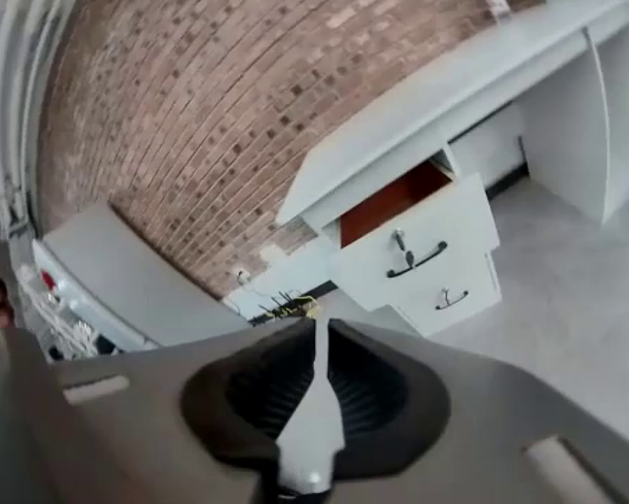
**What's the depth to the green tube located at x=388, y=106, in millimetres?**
Not in frame.

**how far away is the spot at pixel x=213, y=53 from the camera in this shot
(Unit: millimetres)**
601 mm.

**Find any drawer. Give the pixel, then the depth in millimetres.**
x=408, y=215, 308 mm

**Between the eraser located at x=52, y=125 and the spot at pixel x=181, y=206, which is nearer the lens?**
No eraser in this image.

